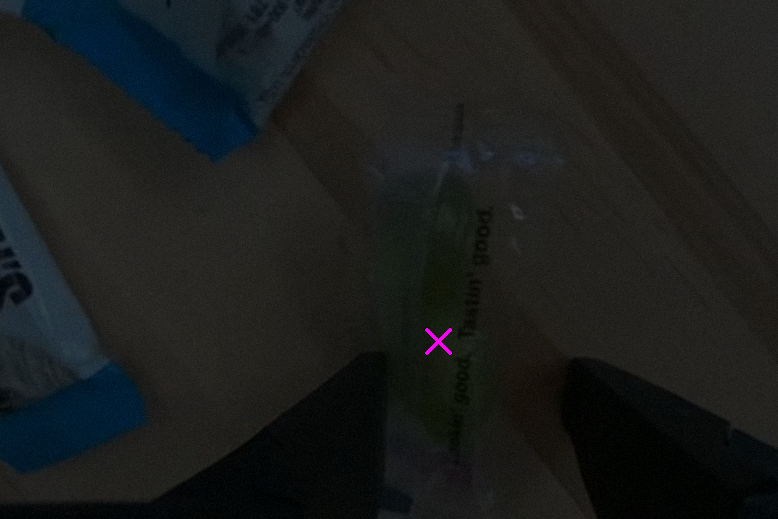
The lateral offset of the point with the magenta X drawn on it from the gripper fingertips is 1 centimetre left.
